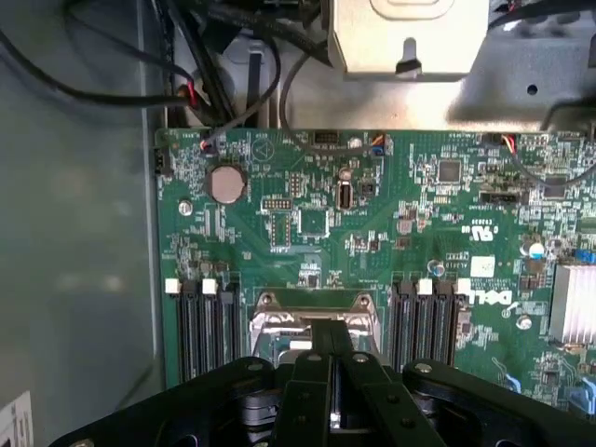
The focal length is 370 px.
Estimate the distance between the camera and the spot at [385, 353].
~21.2 cm
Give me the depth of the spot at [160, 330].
~21.5 cm
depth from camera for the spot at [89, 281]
~14.8 cm
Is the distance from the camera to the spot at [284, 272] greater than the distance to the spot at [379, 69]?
Yes
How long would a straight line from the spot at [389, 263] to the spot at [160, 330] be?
~13.9 cm
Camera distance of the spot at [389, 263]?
~20.7 cm
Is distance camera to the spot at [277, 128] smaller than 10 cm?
No
